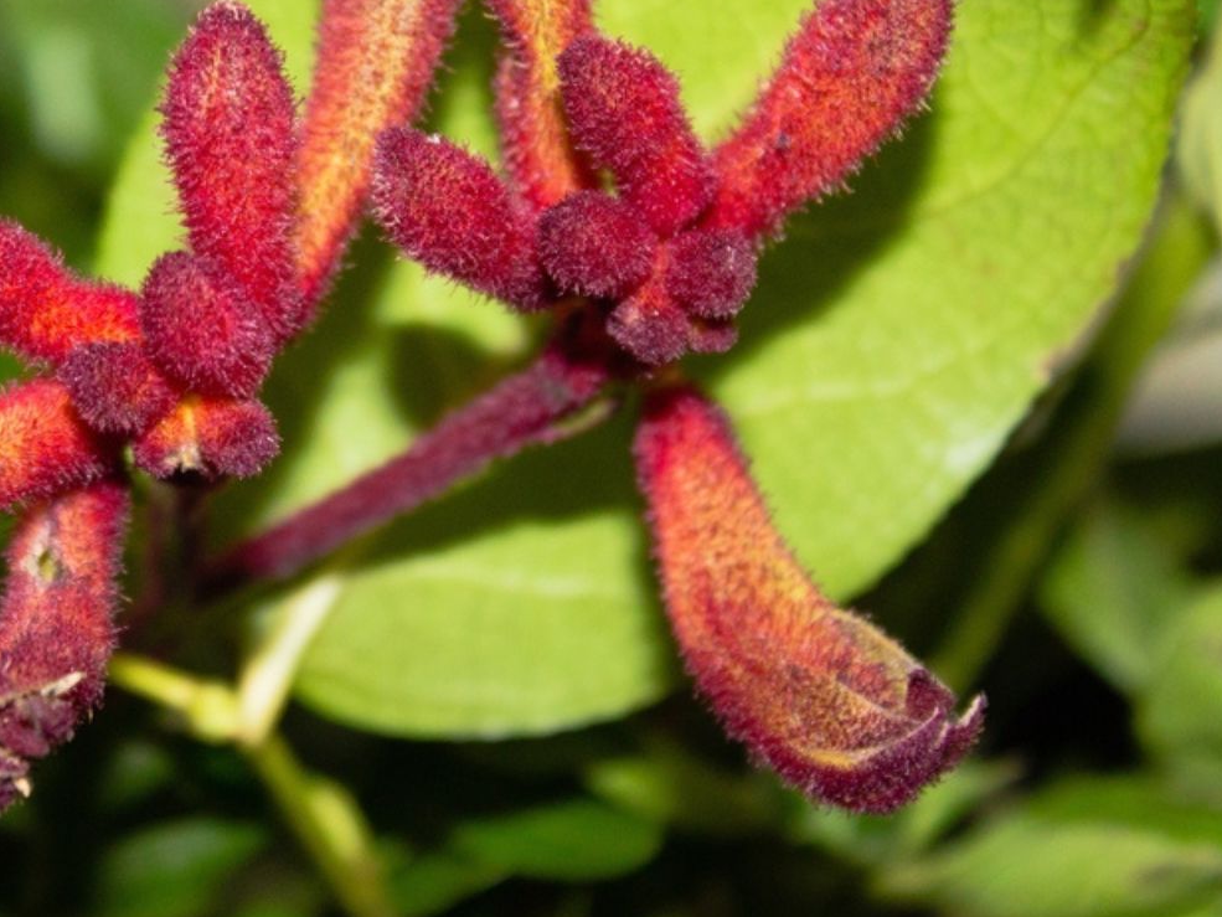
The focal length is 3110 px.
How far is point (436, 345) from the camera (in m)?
0.22
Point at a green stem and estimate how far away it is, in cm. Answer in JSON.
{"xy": [1076, 443], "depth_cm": 24.2}
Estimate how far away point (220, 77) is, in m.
0.18
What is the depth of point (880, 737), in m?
0.18
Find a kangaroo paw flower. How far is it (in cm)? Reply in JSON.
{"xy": [371, 13], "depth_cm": 19.0}
